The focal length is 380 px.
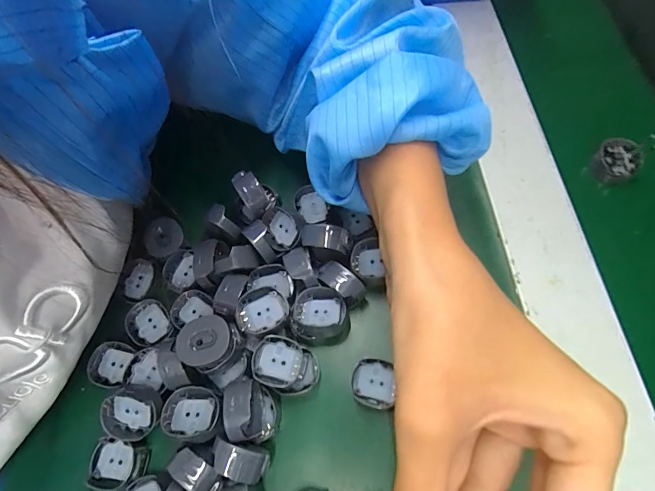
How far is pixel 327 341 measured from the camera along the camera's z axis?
216mm

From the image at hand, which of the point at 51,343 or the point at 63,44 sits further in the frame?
the point at 51,343

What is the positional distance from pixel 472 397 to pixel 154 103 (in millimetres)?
180

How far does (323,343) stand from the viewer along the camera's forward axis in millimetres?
220

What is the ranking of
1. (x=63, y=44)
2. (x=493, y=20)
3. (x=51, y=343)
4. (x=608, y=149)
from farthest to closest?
(x=493, y=20) → (x=608, y=149) → (x=51, y=343) → (x=63, y=44)

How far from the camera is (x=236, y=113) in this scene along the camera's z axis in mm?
237

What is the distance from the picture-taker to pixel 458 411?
11.5 centimetres

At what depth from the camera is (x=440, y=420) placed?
11.3 centimetres

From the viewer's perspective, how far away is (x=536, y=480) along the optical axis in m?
0.137

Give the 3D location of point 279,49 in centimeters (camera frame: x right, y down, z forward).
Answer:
(-2.6, -10.6, 20.7)

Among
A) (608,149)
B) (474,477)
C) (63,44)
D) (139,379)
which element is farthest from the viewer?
(608,149)

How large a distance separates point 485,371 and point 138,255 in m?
0.212

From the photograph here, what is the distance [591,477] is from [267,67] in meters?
0.222

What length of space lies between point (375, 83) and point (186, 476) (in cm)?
20.2

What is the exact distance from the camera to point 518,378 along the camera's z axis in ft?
0.391

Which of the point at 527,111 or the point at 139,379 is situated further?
the point at 527,111

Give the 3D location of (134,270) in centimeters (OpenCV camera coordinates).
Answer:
(-12.4, 1.6, 24.5)

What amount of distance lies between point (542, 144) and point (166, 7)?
239 millimetres

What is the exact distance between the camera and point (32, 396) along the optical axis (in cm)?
19.4

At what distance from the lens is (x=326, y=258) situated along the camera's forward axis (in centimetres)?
22.9

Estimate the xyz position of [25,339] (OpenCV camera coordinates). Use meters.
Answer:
(-0.134, 0.042, 0.169)

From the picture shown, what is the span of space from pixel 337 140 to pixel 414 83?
40 millimetres

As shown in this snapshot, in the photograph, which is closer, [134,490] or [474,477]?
[474,477]
